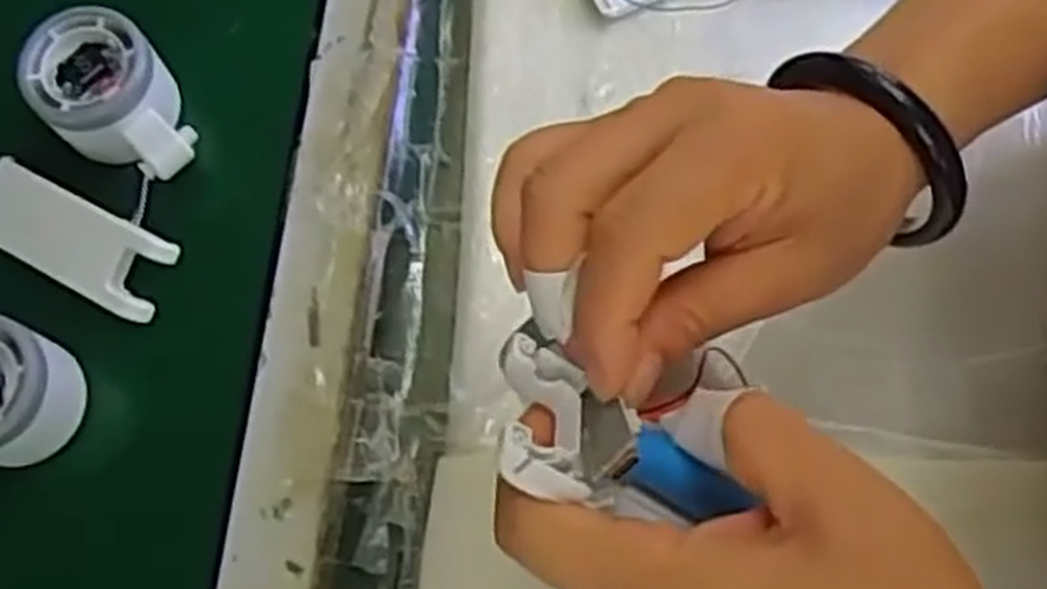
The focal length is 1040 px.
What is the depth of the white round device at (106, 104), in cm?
48.0
